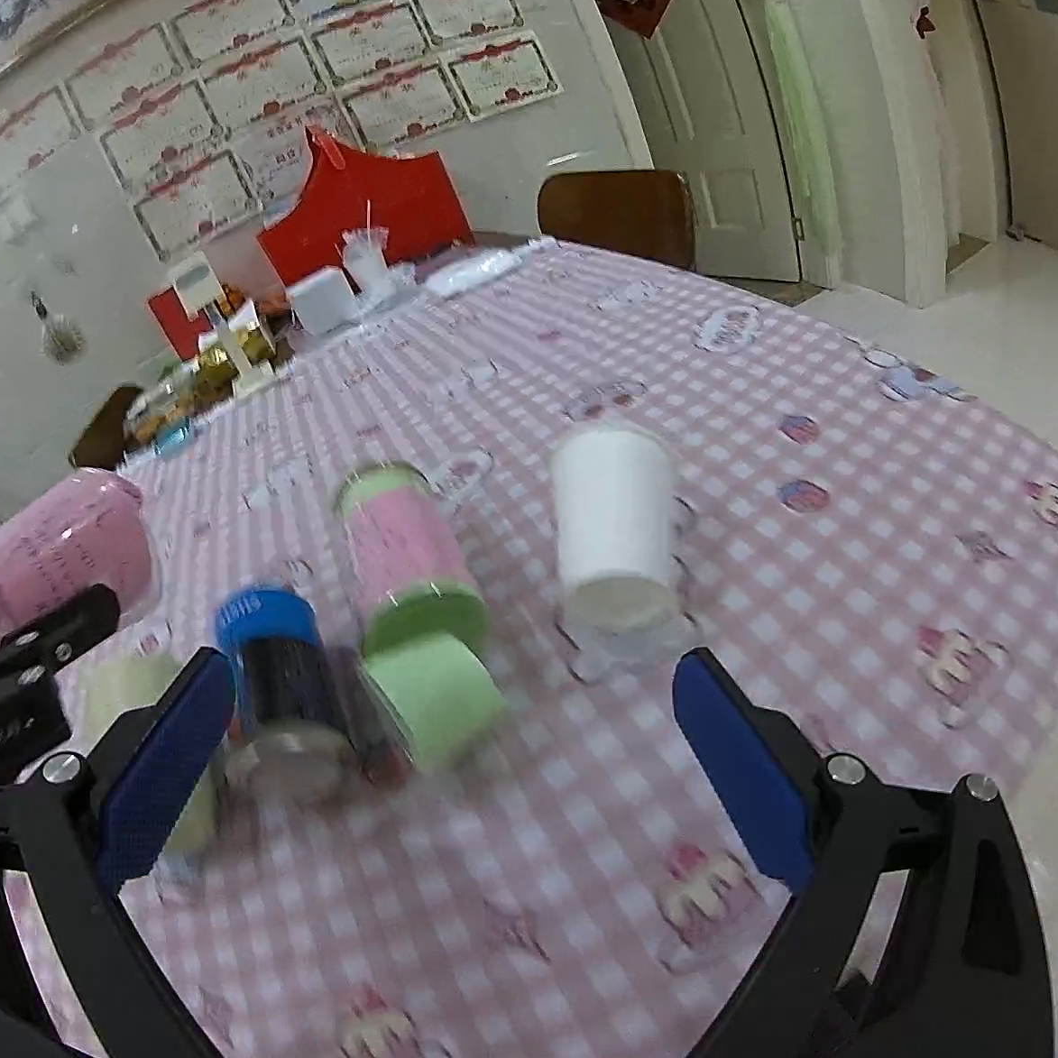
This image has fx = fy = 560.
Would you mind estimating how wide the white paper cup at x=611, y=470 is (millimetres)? ~57 mm
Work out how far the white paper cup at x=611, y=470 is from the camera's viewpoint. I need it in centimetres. ~26 cm
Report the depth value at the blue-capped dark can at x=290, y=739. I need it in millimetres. ~221 mm
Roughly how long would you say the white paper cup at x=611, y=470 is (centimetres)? ~11 cm
